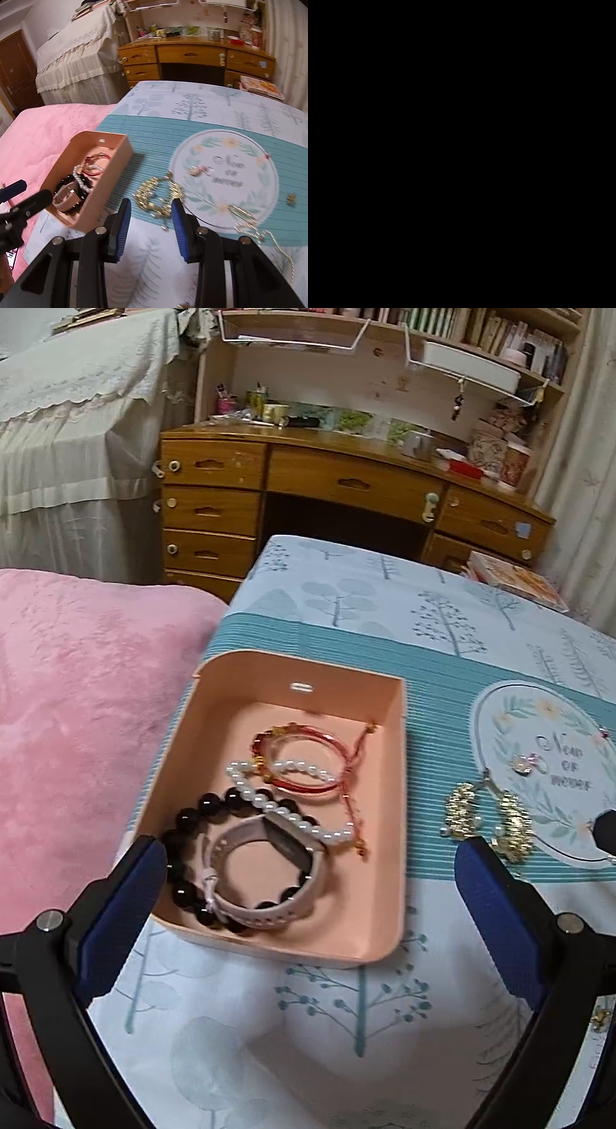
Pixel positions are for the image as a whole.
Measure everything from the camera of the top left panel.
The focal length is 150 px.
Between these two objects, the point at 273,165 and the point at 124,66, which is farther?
the point at 124,66

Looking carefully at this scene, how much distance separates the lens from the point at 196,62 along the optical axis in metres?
0.87

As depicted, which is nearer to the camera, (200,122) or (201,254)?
(201,254)

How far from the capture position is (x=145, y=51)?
93.6cm

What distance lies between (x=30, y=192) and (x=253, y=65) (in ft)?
4.58

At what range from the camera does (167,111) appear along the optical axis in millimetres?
359

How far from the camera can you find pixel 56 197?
218mm

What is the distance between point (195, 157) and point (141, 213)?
134mm

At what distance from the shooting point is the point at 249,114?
31.1 cm

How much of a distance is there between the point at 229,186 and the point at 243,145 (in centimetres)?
10.1

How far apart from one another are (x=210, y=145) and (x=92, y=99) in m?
1.48

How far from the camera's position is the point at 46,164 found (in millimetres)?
523

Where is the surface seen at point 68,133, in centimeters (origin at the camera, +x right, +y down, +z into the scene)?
(-40.5, -10.3, 61.6)

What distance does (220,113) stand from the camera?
0.33 m

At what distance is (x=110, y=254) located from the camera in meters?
0.06

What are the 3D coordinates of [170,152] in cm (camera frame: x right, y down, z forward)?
(3.1, -0.2, 27.5)

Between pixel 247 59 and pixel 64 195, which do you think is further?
pixel 247 59
